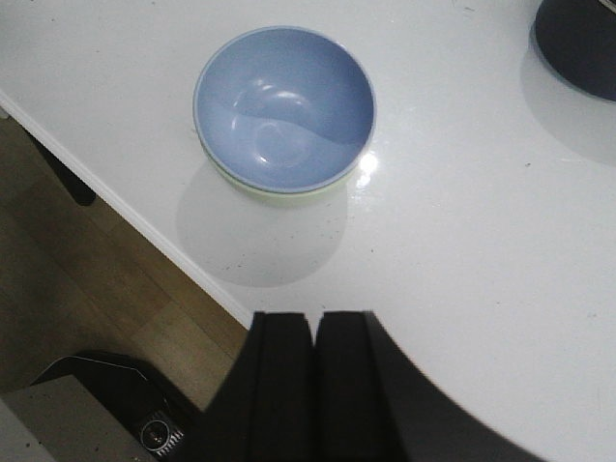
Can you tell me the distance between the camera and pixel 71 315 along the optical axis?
107.1 cm

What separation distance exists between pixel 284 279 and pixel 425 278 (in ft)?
0.365

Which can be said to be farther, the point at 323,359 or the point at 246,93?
the point at 246,93

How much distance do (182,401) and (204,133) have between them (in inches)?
32.26

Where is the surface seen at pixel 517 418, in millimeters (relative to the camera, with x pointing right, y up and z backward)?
(148, -132, -343)

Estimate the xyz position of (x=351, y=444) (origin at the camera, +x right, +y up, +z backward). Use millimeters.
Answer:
(7, -34, -77)

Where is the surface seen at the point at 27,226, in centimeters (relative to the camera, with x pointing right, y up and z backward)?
(-67.1, 1.1, -114.7)

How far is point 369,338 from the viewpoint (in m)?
0.101

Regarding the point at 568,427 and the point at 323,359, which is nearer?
the point at 323,359

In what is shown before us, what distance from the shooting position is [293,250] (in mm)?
382

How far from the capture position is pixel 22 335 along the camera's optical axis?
1047 mm

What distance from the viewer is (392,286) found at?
375 mm

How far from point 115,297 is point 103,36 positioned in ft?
2.493

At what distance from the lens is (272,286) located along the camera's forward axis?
1.213 ft

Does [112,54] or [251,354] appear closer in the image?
[251,354]

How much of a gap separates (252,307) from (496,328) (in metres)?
0.186

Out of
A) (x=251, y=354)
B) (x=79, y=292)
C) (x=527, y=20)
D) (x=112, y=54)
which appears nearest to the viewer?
(x=251, y=354)

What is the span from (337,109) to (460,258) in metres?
0.158

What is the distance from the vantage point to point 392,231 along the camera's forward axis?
39.4 centimetres

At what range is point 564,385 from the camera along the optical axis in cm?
35.3

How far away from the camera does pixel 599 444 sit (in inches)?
13.33

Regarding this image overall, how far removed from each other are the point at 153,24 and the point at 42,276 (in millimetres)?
841

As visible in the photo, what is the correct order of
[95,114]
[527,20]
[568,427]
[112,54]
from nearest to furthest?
[568,427] → [95,114] → [112,54] → [527,20]
